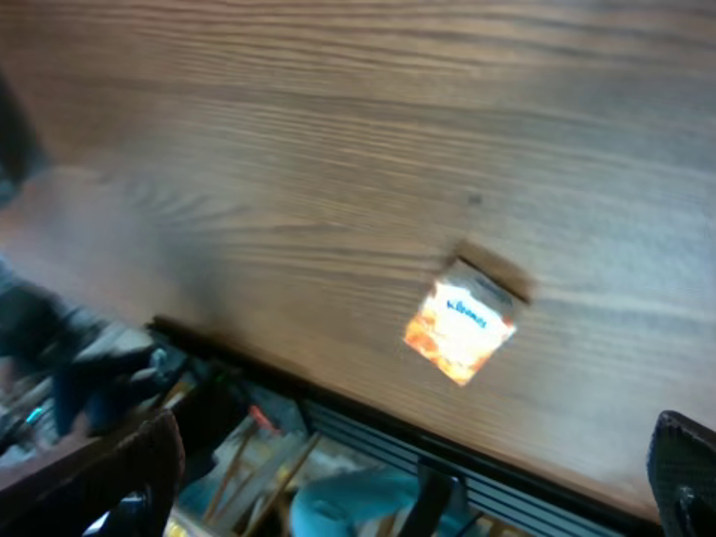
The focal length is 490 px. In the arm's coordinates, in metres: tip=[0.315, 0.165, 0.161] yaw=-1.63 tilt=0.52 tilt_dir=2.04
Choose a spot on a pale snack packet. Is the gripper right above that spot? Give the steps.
Pale snack packet: at (463, 325)
Going straight down, the gripper lands at: (585, 129)
Gap right in the picture: about -0.040 m
Gap up in the picture: about -0.118 m
Picture right, in the arm's axes = (cos(yaw), sin(yaw)) = (cos(-1.63), sin(-1.63)) = (-0.059, -0.998)
Picture up, in the arm's axes = (-sin(yaw), cos(yaw)) = (0.998, -0.059)
Move = gap right * picture right + gap up * picture up = -0.040 * (-0.059, -0.998) + (-0.118) * (0.998, -0.059) = (-0.115, 0.047) m
Target = tip + move = (0.315, 0.165) + (-0.115, 0.047) = (0.200, 0.212) m
Length of the move = sqrt((-0.115)^2 + 0.047^2) = 0.124 m
Lined up (within 0.02 m)? 0.124 >= 0.02, so no
